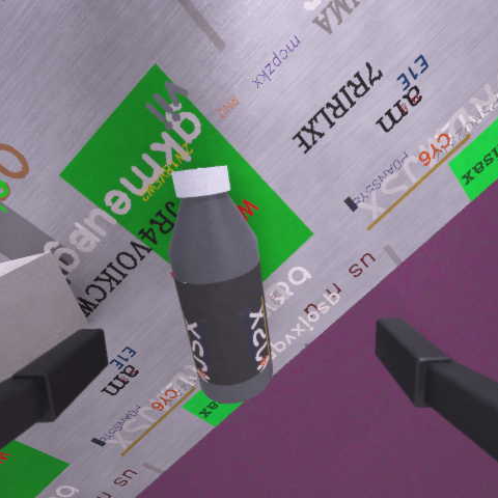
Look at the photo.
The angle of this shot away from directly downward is 19°.
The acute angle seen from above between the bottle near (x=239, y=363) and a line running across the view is 83°.
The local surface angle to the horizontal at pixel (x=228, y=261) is 19°.
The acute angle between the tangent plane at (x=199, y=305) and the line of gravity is 65°.
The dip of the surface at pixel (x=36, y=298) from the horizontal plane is 90°.
